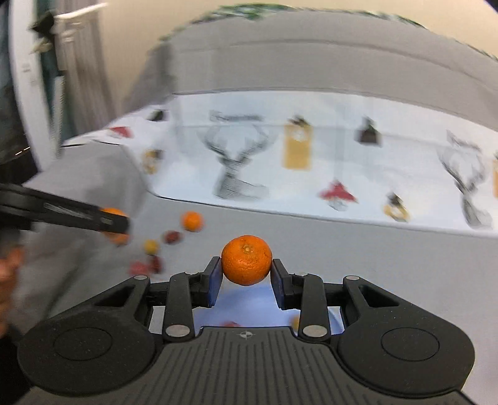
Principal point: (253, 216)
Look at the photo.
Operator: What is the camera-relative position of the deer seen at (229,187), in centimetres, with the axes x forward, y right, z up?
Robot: (53.9, -4.1, 4.9)
